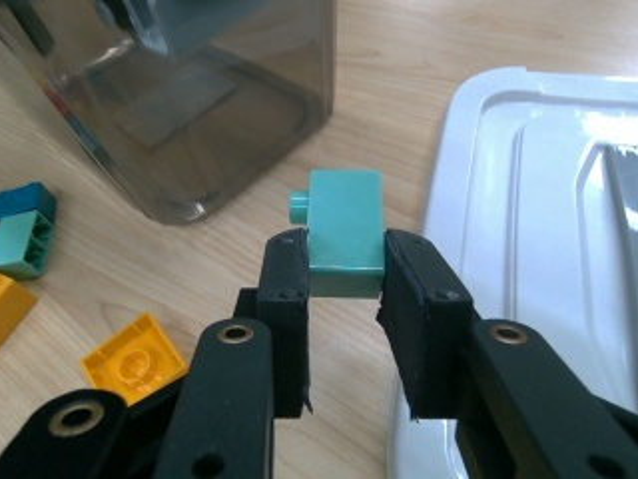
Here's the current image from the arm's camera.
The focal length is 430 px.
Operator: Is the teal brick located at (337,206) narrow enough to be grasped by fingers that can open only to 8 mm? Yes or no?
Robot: No.
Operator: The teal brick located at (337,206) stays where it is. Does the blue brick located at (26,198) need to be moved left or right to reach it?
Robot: Right.
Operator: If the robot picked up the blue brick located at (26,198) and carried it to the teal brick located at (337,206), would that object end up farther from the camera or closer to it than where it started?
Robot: Closer.
